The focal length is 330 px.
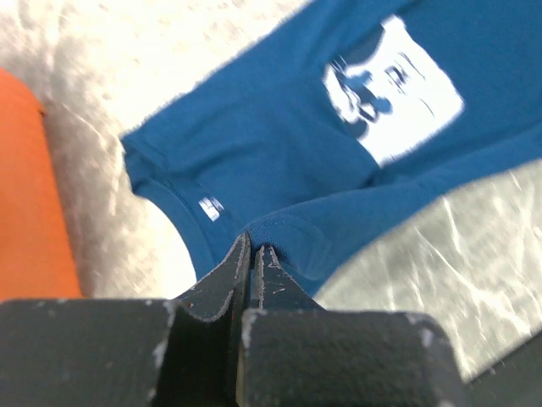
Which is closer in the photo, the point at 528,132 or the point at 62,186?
the point at 528,132

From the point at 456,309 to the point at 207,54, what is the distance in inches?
15.82

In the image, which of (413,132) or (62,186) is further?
(62,186)

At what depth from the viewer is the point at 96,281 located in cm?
38.2

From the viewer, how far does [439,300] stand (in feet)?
1.120

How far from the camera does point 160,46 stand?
1.353 feet

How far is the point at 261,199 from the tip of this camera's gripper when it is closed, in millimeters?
219

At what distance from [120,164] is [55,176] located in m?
0.086

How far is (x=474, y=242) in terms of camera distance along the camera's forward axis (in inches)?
13.58

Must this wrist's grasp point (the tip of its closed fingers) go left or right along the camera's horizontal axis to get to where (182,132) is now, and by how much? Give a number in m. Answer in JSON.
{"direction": "left", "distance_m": 0.094}

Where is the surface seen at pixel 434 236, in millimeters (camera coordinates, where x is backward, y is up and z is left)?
(-350, -33, -175)

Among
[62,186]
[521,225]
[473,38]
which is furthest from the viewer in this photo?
[62,186]

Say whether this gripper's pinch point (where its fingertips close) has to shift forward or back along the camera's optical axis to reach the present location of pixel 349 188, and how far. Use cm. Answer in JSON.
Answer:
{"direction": "forward", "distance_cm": 19.6}

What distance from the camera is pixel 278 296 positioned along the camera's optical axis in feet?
0.269

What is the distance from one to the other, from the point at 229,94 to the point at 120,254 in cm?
22.4

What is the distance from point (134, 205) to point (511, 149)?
1.382 feet

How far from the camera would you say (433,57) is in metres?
0.372

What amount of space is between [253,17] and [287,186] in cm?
21.7

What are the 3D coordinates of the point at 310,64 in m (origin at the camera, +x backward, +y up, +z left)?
(-0.377, 0.161, -0.046)

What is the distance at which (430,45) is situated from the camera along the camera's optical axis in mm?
373

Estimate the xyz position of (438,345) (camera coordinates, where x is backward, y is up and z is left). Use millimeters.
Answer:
(-31, -13, -16)

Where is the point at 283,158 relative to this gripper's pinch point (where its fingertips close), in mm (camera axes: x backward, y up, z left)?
(-218, 69, -21)

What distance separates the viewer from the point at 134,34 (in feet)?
1.373

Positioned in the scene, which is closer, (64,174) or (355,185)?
(355,185)

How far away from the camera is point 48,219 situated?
34.7 centimetres

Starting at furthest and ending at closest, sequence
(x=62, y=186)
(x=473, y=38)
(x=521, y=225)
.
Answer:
(x=62, y=186) > (x=473, y=38) > (x=521, y=225)

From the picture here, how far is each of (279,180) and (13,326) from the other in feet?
1.110
